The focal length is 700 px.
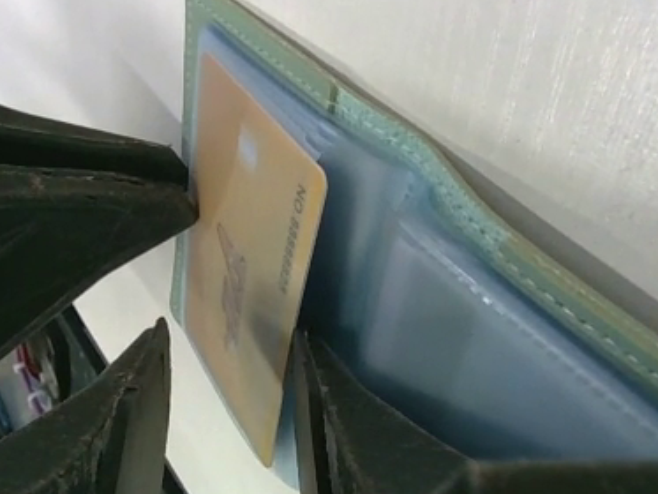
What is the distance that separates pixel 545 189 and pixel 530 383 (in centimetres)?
2.6

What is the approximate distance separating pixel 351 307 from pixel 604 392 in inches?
1.93

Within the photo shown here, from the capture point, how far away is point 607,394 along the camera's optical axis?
0.085m

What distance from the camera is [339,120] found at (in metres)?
0.121

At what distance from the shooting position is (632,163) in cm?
8.5

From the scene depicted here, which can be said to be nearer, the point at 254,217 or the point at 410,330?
the point at 410,330

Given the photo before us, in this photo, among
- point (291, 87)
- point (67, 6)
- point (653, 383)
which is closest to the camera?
point (653, 383)

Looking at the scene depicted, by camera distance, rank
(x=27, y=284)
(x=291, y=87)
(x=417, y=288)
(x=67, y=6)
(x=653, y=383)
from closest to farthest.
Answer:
(x=653, y=383) → (x=417, y=288) → (x=291, y=87) → (x=27, y=284) → (x=67, y=6)

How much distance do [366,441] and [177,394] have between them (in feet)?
0.569

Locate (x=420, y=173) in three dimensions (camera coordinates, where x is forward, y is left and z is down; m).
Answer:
(0.106, -0.014, -0.011)

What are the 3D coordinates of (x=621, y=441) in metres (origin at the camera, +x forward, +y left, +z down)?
(0.085, -0.035, 0.023)

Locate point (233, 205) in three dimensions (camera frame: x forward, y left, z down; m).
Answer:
(0.151, 0.021, -0.009)

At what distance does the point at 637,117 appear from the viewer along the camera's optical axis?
0.083m

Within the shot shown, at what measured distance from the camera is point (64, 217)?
0.493 feet

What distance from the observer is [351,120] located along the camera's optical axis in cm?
11.8

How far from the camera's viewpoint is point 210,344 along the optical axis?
7.06 inches

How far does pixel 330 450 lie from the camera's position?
3.29 inches

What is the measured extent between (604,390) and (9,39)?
0.312 meters

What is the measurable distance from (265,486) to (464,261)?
0.128 metres

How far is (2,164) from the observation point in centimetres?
14.6

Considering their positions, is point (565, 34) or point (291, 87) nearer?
point (565, 34)

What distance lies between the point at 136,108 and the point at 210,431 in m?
0.108

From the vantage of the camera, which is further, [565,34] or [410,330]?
[410,330]
